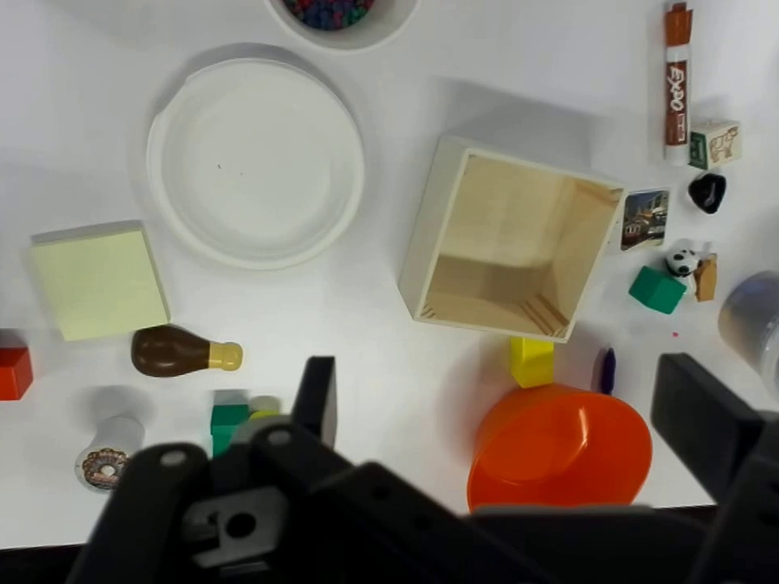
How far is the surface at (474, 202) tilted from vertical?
85°
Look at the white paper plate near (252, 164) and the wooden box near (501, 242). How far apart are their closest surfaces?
5 cm
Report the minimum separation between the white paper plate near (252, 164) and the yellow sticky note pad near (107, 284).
2 cm
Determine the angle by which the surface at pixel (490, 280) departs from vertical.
74°
